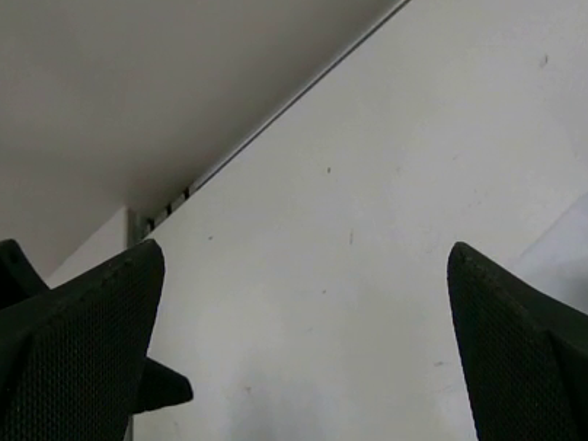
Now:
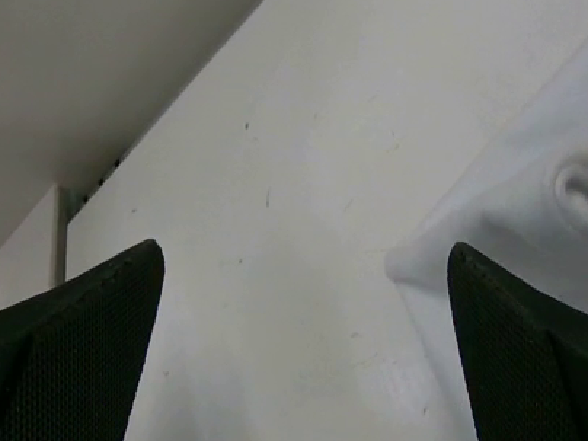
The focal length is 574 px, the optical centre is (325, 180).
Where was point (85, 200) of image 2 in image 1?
[152, 224]
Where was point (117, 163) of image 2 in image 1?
[186, 193]
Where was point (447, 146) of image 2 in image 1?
[528, 207]
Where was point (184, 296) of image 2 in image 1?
[264, 320]
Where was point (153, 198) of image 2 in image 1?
[230, 228]
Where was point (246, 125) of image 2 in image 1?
[328, 170]
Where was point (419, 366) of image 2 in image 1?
hidden
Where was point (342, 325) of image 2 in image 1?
[427, 355]
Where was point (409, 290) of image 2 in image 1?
hidden
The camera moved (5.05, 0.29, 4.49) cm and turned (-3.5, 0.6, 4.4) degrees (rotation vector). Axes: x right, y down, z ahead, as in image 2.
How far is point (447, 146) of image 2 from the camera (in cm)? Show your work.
Match in image 1: (528, 207)
Lens distortion: small
Corrected for the turn = (528, 207) rotated by (3.5, -0.6, -4.4) degrees = (521, 157)
Shift in x = 521 − 447 = 74 px
Pixels from centre = 521 − 325 = 196 px
Depth = (focal length × move right − pixels from centre × move ahead) / shift = (574 × 5.05 − 196 × 4.49) / 74 = (2898.7 − 880.04) / 74 = 2018.66 / 74 = 27.3 cm
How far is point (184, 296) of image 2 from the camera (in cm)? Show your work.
Match in image 1: (264, 320)
Lens distortion: small
Corrected for the turn = (264, 320) rotated by (3.5, -0.6, -4.4) degrees = (268, 288)
Shift in x = 268 − 184 = 84 px
Pixels from centre = 268 − 325 = -57 px
Depth = (focal length × move right − pixels from centre × move ahead) / shift = (574 × 5.05 − (-57) × 4.49) / 84 = (2898.7 − (-255.93)) / 84 = 3154.63 / 84 = 37.6 cm
